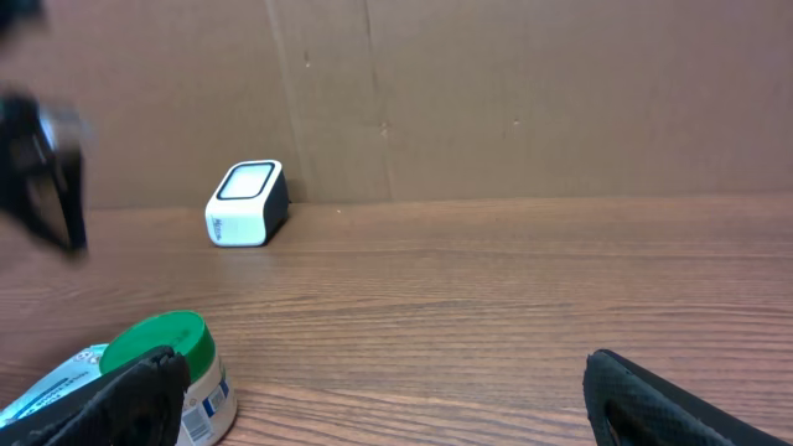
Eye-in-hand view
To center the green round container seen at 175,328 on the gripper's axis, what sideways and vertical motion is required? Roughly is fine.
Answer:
left: 15 centimeters, down: 11 centimeters
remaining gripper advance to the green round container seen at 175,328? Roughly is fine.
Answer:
about 15 centimeters
